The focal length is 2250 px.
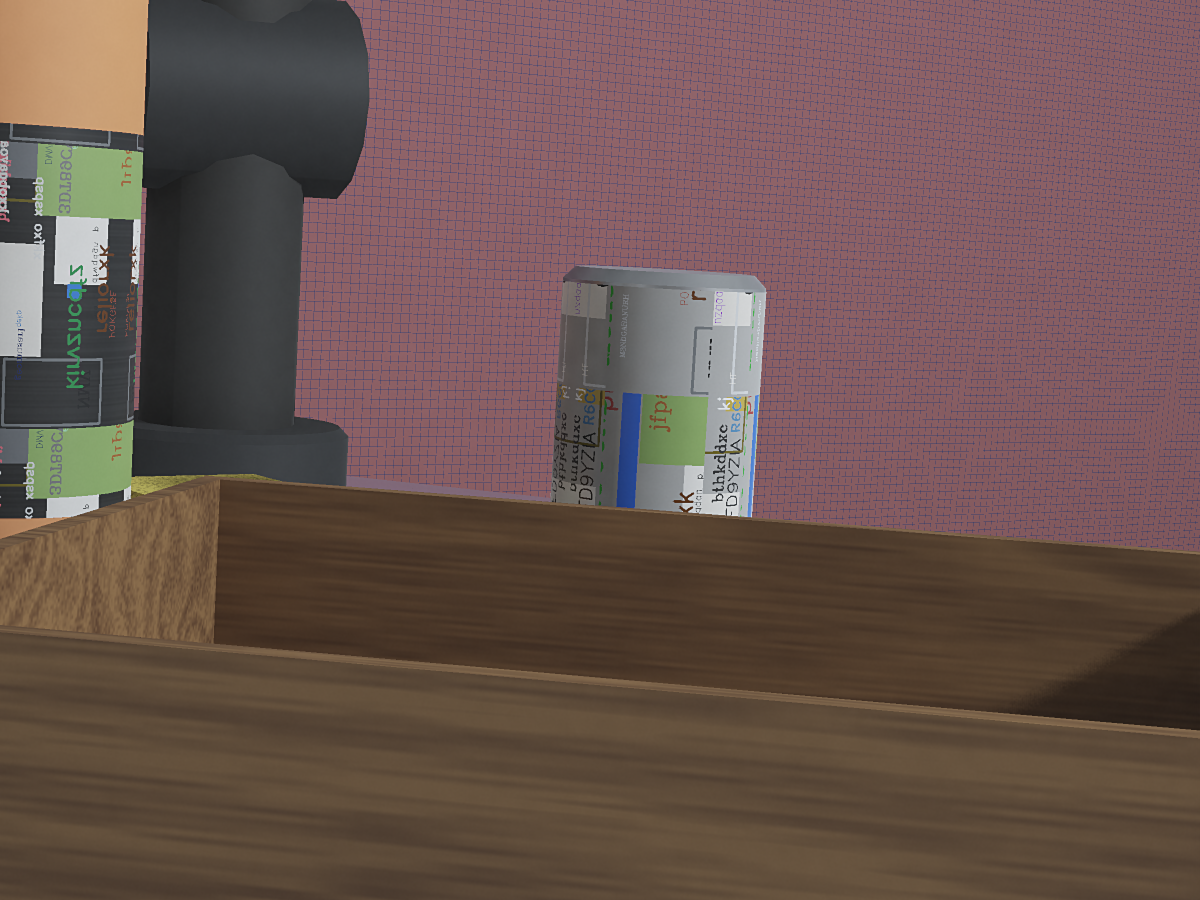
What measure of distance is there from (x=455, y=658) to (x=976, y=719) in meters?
0.278

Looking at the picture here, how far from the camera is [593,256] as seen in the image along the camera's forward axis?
142.76 inches

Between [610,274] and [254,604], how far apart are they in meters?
0.156

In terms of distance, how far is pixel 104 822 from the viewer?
400 millimetres

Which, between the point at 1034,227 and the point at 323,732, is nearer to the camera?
the point at 323,732

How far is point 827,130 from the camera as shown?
3.850 m

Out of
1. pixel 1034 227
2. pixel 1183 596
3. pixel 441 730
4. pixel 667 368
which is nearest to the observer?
pixel 441 730

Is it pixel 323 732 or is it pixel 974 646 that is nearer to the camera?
pixel 323 732

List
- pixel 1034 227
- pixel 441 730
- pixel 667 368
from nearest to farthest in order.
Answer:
pixel 441 730
pixel 667 368
pixel 1034 227

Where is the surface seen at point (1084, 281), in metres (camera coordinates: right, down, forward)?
(0.907, -0.315, 4.214)

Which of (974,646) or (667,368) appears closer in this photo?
(974,646)

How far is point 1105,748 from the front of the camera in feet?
1.217

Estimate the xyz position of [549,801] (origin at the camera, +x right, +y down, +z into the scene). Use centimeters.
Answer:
(-0.9, 6.0, 38.7)

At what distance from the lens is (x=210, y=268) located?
0.997m

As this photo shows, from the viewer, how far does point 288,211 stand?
3.327 feet

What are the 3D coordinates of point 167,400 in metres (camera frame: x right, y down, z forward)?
(-0.194, -0.022, 1.008)

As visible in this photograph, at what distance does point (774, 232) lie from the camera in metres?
3.815

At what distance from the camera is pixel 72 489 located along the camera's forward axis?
2.204 ft

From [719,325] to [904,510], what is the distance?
3.380m

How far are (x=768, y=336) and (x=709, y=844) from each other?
11.386 feet

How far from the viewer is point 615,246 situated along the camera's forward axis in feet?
11.964

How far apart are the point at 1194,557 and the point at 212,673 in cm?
30.4

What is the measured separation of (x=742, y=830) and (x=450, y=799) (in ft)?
0.167
